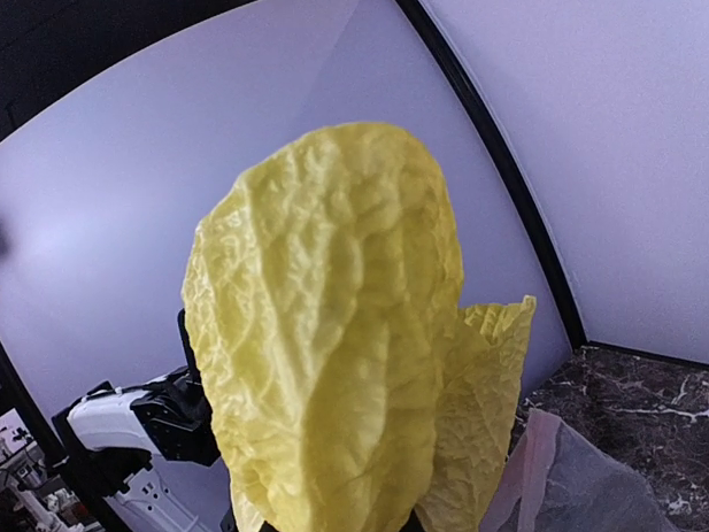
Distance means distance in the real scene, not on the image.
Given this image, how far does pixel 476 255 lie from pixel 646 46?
1.588 ft

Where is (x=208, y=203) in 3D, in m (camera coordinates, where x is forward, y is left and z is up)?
(0.608, 0.238, 0.102)

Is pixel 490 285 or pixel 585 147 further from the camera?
pixel 490 285

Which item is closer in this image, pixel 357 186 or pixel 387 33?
pixel 357 186

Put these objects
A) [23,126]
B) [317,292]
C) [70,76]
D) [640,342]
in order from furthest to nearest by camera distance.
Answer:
[70,76] → [640,342] → [23,126] → [317,292]

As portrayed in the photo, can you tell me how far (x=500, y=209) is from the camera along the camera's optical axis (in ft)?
2.480

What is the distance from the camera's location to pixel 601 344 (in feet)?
2.322

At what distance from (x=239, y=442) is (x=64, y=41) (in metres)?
3.440

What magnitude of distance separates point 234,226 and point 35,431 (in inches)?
30.03

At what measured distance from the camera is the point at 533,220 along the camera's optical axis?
0.750m

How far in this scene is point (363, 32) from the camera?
2.217ft

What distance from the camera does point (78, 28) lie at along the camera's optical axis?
2108mm

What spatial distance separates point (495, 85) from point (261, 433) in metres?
0.764

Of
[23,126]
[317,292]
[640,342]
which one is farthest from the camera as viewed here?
[640,342]

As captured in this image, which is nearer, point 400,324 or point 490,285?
point 400,324

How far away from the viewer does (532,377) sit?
0.732m

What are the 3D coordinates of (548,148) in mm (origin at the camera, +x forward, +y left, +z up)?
(636, -354, 212)

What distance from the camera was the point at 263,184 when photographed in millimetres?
58

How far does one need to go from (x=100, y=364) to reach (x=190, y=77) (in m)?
0.519

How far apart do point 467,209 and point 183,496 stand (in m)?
0.751

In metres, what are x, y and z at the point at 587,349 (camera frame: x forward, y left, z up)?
(0.719, -0.493, -0.175)

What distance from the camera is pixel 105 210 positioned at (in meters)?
0.559

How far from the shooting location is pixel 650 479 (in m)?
0.367
